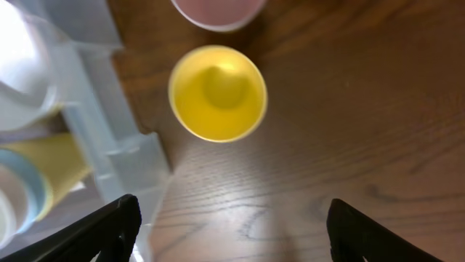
- Give the horizontal offset in the image from the fingertips to the yellow bowl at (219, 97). Answer in cm.
- Left by 1.4 centimeters.
- Quick check: fingertips to the yellow bowl, along the approach axis, how far?
[1] 18.2 centimeters
[2] 8.7 centimeters
- [1] 18.2 centimeters
